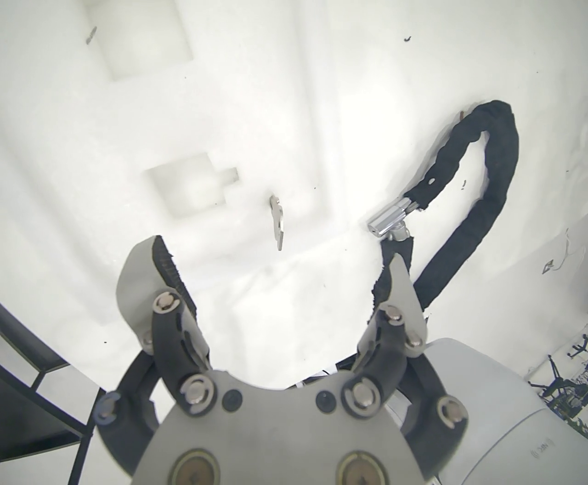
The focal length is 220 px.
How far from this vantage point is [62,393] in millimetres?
947

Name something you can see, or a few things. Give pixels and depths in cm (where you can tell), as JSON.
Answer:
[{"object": "small silver key", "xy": [277, 220]}, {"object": "shiny metal cylinder", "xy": [387, 218], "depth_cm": 22.9}, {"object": "black-sleeved chain", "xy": [501, 169]}, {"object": "white foam tray", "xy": [69, 183], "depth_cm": 14.2}]

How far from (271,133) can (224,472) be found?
18.6 cm

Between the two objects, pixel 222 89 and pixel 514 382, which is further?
pixel 514 382

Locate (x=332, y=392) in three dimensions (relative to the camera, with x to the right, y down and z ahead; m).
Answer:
(0.014, 0.041, 0.061)

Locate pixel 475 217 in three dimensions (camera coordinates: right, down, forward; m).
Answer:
(0.250, -0.037, 0.272)

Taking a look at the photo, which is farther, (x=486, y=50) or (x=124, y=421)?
(x=486, y=50)

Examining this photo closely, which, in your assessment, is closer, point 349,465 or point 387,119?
point 349,465

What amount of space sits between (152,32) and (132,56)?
19mm

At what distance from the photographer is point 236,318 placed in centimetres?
23.6

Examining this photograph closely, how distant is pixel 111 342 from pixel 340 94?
0.307 m

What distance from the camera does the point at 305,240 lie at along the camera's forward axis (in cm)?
22.2

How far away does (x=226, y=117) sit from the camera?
0.513 feet

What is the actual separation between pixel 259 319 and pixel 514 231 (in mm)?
418

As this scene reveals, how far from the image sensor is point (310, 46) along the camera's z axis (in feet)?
0.504

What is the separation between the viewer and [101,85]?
12.7 cm

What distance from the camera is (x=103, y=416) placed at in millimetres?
60

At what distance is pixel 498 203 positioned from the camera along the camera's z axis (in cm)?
25.9
